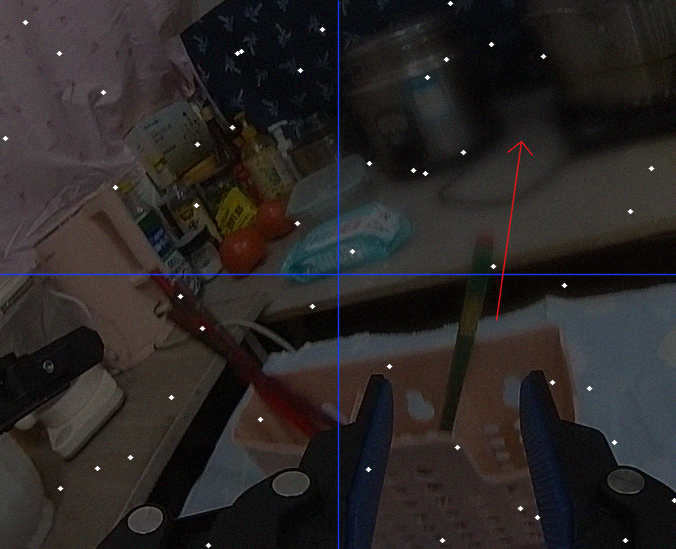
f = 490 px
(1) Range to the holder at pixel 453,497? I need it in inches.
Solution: The camera sees the holder at pixel 453,497 at a depth of 9.0 inches.
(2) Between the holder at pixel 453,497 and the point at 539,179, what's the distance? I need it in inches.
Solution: A string stretched from the holder at pixel 453,497 to the point at 539,179 would measure 20.8 inches.
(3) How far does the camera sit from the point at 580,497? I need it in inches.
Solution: By my estimate, the point at 580,497 is 2.7 inches from the camera.
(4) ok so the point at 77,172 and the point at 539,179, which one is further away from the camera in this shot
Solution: Measured from the camera, the farther of the point at 77,172 and the point at 539,179 is the point at 77,172.
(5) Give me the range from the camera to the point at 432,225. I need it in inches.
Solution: The range from the camera to the point at 432,225 is 26.5 inches.
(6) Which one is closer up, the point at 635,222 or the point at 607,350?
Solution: Depth-wise, of the point at 635,222 and the point at 607,350, the nearer is the point at 607,350.
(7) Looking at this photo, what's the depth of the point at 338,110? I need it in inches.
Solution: Relative to the camera, the point at 338,110 sits at a depth of 46.4 inches.
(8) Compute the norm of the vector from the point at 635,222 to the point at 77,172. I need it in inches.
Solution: A string stretched from the point at 635,222 to the point at 77,172 would measure 37.8 inches.
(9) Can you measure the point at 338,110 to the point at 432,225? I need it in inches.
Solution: The real-world distance between the point at 338,110 and the point at 432,225 is approximately 24.5 inches.
